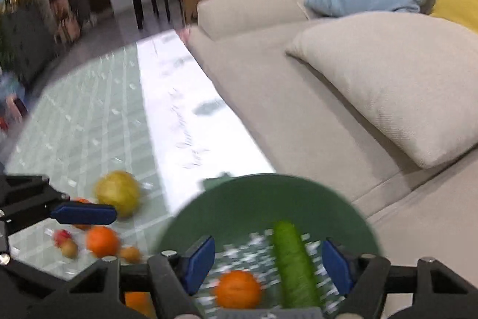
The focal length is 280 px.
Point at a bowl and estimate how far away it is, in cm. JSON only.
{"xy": [237, 201], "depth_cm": 27.5}
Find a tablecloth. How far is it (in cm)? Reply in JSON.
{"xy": [90, 120], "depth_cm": 53.4}
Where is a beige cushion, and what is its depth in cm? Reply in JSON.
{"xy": [413, 80], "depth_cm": 34.6}
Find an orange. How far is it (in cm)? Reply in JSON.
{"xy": [237, 289], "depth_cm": 23.5}
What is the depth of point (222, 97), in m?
0.52
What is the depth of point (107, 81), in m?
0.67
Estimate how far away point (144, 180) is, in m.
0.39
